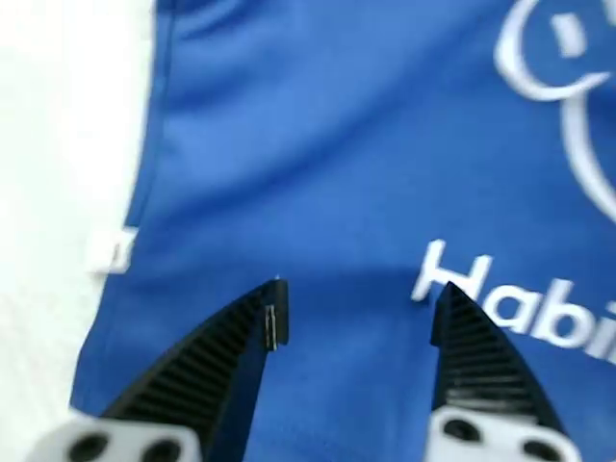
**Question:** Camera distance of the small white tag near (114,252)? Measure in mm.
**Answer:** Roughly 146 millimetres.

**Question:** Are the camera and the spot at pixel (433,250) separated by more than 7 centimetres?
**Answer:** Yep.

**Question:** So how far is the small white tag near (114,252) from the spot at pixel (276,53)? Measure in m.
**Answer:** It comes to 0.083 metres.

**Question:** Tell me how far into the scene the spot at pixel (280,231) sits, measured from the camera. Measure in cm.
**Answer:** About 14.4 centimetres.

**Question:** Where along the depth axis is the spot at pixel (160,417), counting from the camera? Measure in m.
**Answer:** Roughly 0.081 metres from the viewpoint.

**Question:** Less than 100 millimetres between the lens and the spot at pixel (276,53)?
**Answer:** Nope.

